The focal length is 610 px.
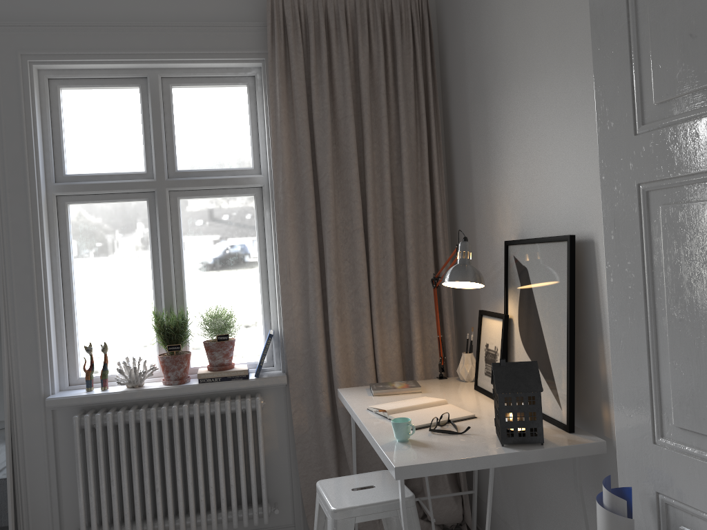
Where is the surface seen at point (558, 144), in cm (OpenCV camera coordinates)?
(68, -39, 204)

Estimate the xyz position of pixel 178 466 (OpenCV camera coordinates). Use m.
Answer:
(-0.80, 0.93, 2.80)

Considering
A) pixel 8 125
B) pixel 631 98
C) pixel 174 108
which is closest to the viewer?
pixel 631 98

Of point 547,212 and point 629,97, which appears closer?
point 629,97

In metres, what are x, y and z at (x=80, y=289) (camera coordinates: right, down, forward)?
(-1.32, 0.13, 2.97)

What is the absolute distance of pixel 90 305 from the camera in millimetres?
2972

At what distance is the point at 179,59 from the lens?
2914 mm

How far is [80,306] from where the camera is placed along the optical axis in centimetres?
297

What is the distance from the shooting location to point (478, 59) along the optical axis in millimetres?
2656

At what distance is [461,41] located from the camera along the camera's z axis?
9.30 ft

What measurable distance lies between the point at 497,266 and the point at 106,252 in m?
1.86

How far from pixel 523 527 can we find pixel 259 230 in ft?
5.93

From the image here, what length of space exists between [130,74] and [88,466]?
184 cm

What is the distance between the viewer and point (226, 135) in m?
3.09

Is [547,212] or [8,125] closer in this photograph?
[547,212]

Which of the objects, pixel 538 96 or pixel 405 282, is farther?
pixel 405 282

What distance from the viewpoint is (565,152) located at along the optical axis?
6.54ft

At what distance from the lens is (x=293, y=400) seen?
9.66ft

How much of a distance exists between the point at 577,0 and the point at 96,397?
2498 millimetres

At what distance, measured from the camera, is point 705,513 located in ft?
4.28

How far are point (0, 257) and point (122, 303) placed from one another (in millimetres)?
566

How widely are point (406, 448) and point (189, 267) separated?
164 centimetres

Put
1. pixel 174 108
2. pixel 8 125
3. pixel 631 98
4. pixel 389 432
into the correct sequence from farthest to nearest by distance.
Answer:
pixel 174 108 → pixel 8 125 → pixel 389 432 → pixel 631 98
